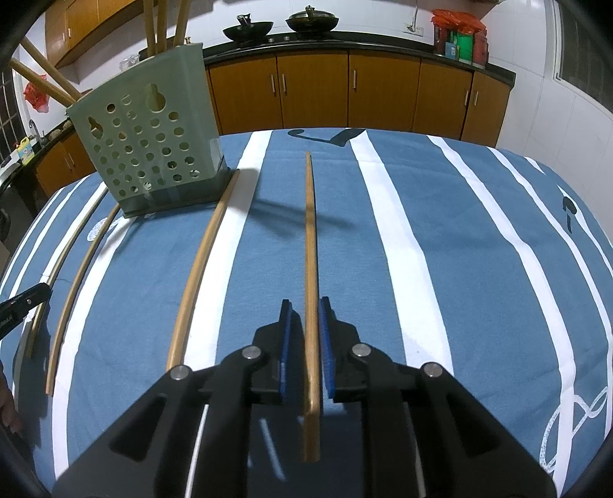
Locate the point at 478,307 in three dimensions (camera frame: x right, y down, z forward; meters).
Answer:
(0.117, 0.039, 0.124)

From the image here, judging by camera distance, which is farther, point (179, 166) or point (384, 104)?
point (384, 104)

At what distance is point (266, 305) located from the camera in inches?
5.36

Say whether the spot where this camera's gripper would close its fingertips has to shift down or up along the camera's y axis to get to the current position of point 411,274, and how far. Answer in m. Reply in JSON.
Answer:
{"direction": "up", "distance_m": 0.020}

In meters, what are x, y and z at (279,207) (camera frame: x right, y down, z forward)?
(-0.021, -0.036, 0.195)

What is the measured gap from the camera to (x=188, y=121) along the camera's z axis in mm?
145

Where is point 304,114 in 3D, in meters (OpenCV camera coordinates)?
(-0.001, -0.776, 1.195)

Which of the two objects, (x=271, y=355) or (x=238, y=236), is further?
(x=238, y=236)

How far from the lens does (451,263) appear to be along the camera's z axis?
14.9 centimetres

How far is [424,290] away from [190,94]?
214 mm

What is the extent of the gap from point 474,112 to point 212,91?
5.349ft

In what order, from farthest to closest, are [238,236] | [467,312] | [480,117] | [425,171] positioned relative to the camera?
[480,117] → [425,171] → [238,236] → [467,312]

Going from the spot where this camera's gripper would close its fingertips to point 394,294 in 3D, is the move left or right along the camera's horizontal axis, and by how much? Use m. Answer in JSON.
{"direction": "right", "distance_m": 0.054}

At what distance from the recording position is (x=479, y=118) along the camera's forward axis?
1057 mm

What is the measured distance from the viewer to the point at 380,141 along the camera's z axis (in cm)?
27.6

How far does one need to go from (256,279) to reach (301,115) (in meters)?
1.317

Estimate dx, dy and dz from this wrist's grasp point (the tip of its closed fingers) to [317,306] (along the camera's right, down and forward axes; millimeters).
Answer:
(6, -5, 0)

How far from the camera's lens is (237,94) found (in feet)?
3.518

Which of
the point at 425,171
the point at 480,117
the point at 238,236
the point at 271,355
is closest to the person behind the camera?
the point at 271,355

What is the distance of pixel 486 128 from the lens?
1103mm

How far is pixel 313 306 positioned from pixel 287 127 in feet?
4.468

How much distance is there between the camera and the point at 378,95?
1.078m

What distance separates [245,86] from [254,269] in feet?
4.285

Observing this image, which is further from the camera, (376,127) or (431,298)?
(376,127)

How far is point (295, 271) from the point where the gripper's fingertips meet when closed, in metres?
0.033

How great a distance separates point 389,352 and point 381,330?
0.046ft

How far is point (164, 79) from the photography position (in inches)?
4.40
